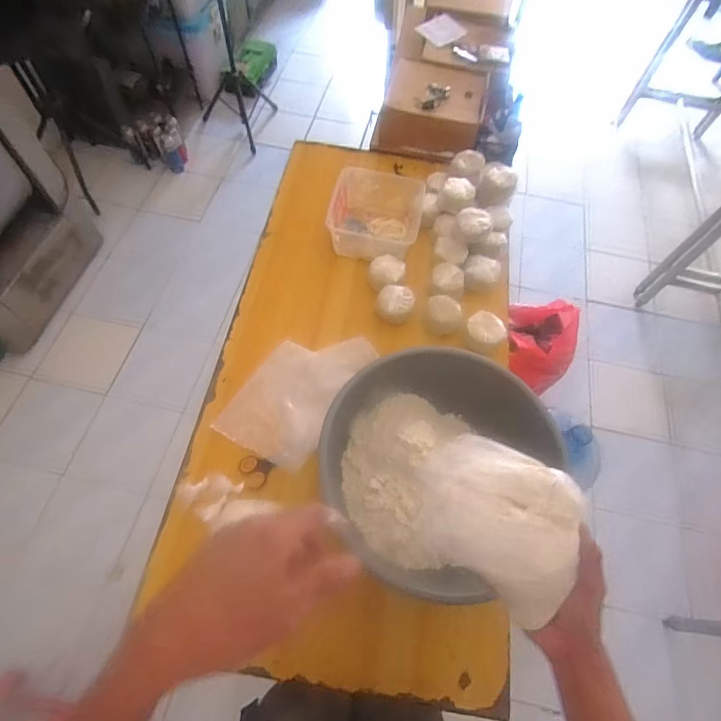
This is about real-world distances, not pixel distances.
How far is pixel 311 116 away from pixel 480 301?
2.023 m

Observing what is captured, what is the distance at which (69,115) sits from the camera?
6.740ft

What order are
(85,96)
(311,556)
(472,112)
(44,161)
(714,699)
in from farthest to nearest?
(85,96), (44,161), (714,699), (472,112), (311,556)

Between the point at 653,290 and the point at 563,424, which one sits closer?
the point at 563,424

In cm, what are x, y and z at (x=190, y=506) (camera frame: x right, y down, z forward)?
(-29.1, 25.0, 73.2)

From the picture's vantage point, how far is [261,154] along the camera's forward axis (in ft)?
7.535

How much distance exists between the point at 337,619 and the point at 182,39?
2724 mm

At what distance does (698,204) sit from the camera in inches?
76.66

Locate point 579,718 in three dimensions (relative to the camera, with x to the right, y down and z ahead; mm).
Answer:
(204, 334, 399)

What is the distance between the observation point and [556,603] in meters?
0.425

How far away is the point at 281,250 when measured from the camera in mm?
994

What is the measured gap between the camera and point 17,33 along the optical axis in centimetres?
163.8

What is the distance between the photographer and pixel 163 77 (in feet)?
7.202

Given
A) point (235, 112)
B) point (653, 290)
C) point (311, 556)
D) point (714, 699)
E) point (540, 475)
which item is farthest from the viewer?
point (235, 112)

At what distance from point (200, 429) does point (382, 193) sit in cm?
70.0

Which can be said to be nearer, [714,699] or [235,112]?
[714,699]

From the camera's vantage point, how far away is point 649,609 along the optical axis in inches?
56.03

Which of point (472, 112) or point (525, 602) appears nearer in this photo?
point (525, 602)

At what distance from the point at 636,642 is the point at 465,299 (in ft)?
4.477

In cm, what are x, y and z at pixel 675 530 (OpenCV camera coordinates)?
(111.7, 60.3, 152.1)

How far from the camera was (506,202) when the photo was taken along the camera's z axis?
1043mm

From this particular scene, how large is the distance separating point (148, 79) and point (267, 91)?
25.10 inches

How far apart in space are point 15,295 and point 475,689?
1.888 meters
